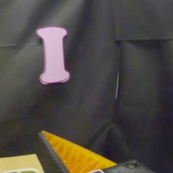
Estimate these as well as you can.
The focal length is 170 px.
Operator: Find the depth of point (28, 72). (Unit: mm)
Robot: I'd say 754 millimetres.
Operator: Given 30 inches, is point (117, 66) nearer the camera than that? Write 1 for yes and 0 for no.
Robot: 0
